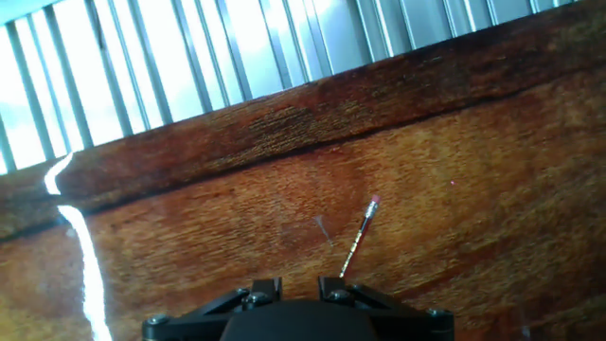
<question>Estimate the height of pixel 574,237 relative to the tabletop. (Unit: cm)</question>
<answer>0.0 centimetres</answer>
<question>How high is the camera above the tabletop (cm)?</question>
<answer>40.6 centimetres</answer>
